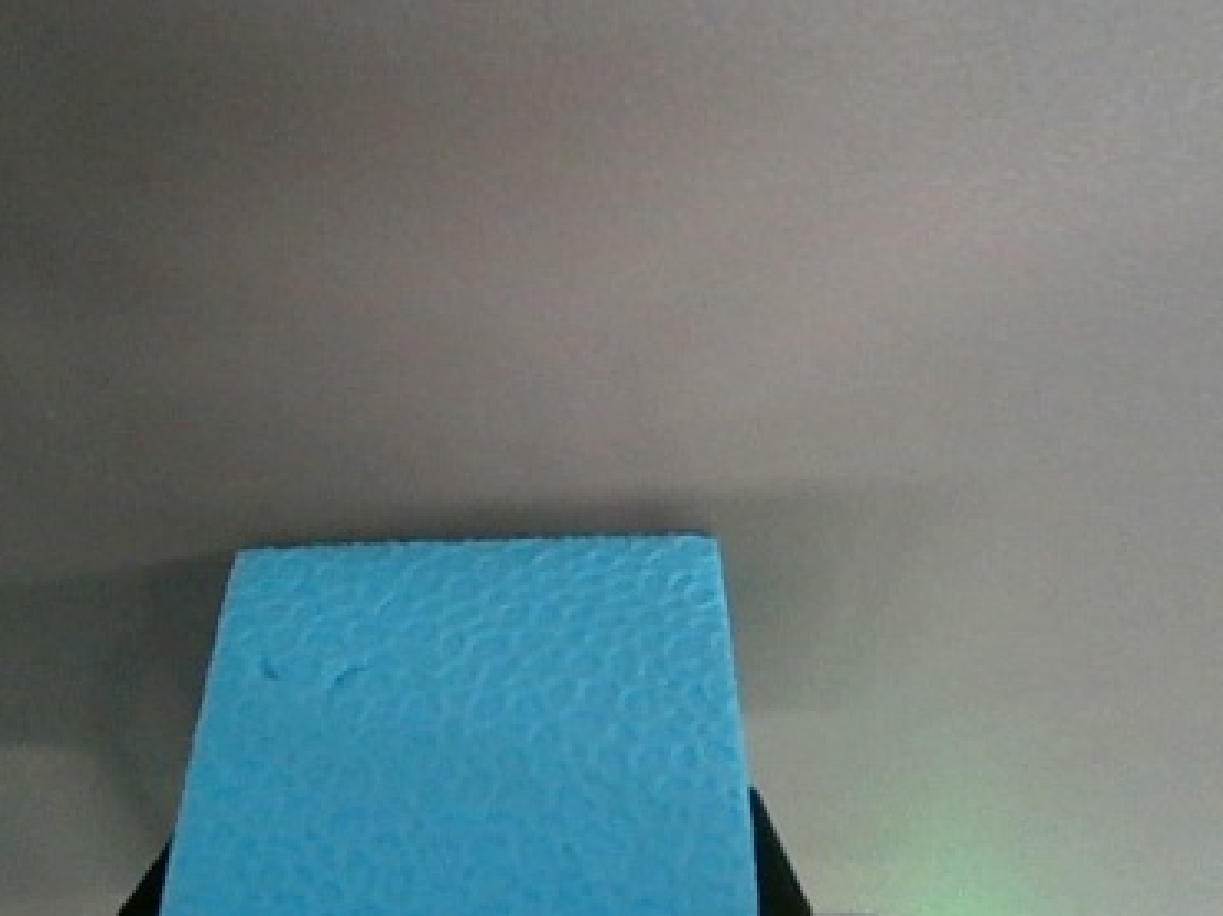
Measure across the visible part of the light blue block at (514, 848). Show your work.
True size ≈ 5.6 cm
Edge pixels: (173, 848), (751, 848)
Size in the image = 751 - 173 = 578 px
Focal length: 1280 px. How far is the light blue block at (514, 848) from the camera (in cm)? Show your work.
Distance from the camera = focal length · true size / size in the image = 1280 · 5.6 / 578 = 12.4 cm
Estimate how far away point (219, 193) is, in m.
0.12
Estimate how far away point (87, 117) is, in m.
0.12
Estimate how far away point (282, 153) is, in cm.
12.2
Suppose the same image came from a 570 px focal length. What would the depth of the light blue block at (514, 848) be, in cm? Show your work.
Distance from the camera = focal length · true size / size in the image = 570 · 5.6 / 578 = 5.5 cm
